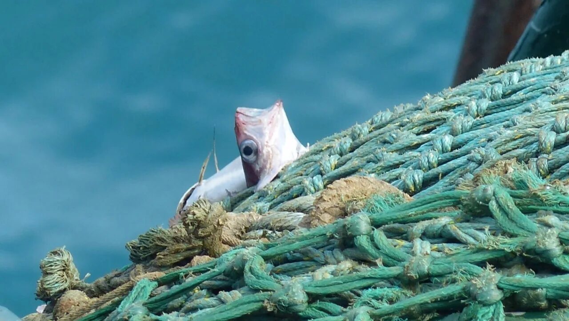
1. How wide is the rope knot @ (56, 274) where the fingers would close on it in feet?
0.2 ft
